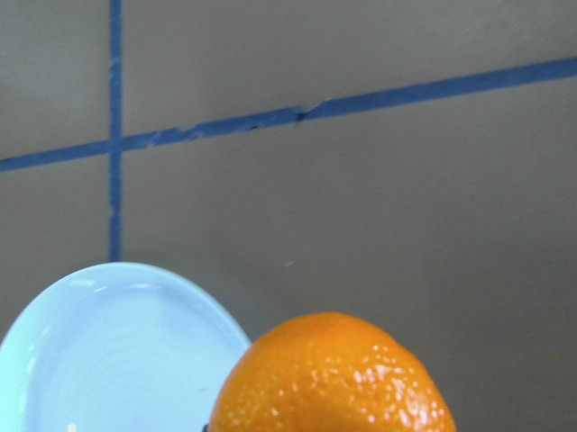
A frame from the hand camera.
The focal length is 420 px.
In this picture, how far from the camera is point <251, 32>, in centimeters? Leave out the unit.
26.0
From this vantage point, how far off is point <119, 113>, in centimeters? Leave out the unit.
28.2
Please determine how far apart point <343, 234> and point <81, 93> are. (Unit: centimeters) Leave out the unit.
21.3
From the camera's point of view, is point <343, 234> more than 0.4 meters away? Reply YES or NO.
NO
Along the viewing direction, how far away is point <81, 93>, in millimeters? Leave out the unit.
295
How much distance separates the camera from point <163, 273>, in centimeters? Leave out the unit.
23.3
